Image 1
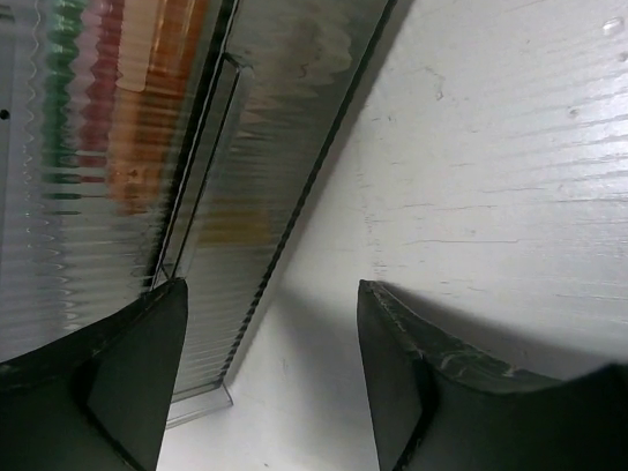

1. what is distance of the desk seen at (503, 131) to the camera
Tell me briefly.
The camera is 11.8 cm from the desk seen at (503, 131).
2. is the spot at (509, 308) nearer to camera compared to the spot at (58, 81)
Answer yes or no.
no
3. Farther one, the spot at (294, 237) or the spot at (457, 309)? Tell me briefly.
The spot at (294, 237) is further.
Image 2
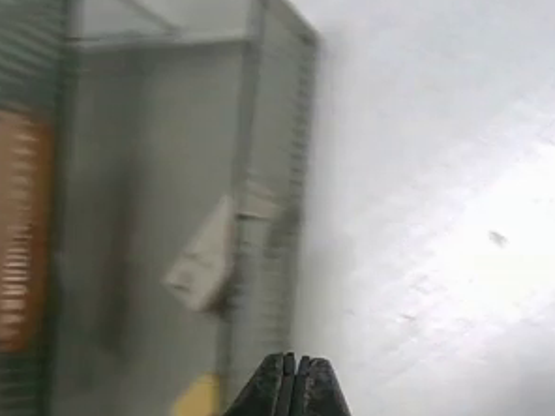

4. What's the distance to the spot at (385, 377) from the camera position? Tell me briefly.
I'd estimate 27.3 cm.
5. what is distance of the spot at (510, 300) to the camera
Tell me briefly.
Somewhere near 25.8 cm.
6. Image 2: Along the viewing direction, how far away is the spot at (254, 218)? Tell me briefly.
Depth: 26.2 cm.
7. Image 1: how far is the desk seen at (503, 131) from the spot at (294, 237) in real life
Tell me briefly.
roughly 8.6 cm
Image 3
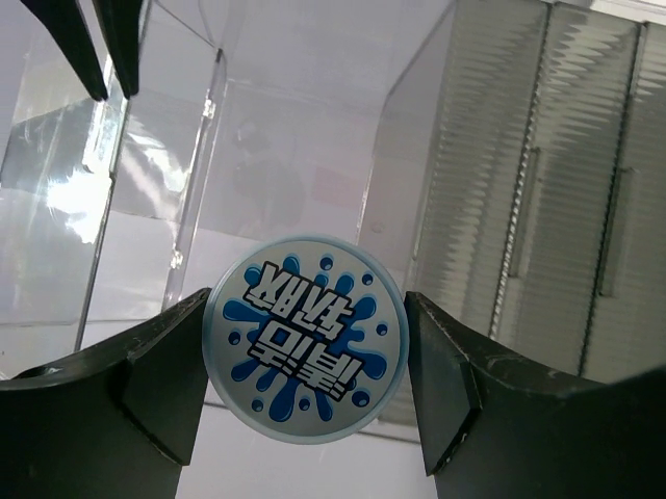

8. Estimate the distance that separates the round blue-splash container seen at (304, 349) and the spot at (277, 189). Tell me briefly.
Around 32.3 cm.
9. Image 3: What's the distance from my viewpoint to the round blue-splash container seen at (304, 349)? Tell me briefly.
Maybe 12.2 cm.
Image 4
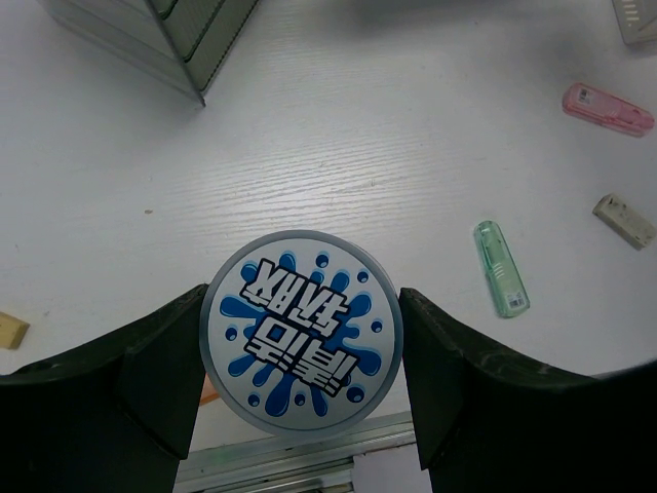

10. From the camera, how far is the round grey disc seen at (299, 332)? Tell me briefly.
Roughly 11.6 cm from the viewpoint.
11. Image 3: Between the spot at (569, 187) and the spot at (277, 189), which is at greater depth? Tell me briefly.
The spot at (277, 189) lies farther out.
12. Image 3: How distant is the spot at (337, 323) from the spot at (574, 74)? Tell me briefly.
About 18.3 cm, straight-line.
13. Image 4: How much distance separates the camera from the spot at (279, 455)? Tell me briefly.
8.8 cm from the camera.
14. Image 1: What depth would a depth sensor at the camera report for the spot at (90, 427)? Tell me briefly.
Estimated at 7.6 cm.
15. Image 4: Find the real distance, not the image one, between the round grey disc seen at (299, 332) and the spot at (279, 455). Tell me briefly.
Estimated: 3.5 cm.
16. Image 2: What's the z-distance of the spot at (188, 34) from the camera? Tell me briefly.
The spot at (188, 34) sits about 33.4 cm away.
